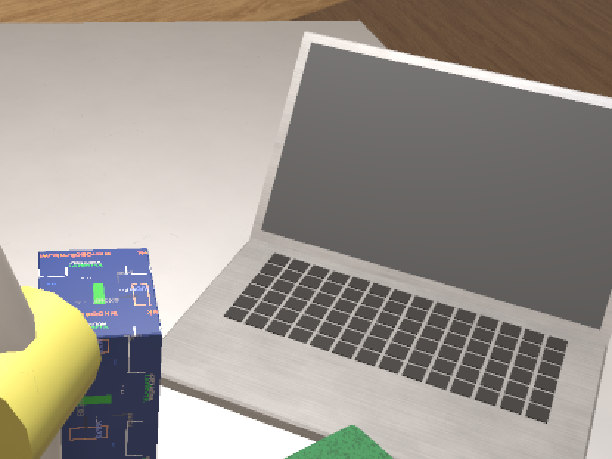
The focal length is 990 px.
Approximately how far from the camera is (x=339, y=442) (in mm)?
671

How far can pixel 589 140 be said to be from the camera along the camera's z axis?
84.8 cm

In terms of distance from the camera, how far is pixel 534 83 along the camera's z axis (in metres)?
0.86

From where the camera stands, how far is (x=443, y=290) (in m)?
0.88

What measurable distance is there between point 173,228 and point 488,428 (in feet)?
1.20

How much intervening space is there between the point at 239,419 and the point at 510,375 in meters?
0.22

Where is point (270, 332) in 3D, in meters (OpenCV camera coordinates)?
(-0.029, 0.083, 0.804)

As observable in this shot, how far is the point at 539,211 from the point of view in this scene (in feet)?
2.81

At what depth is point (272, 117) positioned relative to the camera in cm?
119.2

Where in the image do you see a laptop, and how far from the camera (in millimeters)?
(431, 272), 881 millimeters

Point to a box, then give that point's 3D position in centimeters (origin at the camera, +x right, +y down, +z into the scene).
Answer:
(118, 394), at (-10.5, 9.2, 55.2)

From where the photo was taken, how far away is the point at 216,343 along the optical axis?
0.78 m

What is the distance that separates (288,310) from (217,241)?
0.454ft

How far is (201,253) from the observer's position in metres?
0.92

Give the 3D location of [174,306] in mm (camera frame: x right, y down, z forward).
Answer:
(-112, 65, 840)
